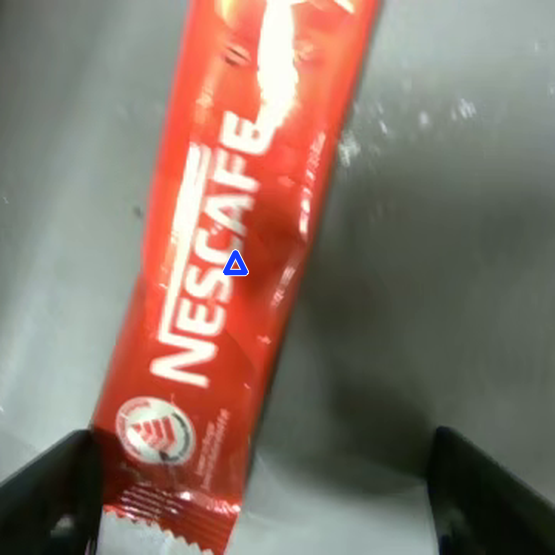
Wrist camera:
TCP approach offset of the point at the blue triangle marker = 6 mm.
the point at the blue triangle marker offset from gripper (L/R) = Left 4 mm.
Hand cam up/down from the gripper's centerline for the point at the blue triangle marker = Up.
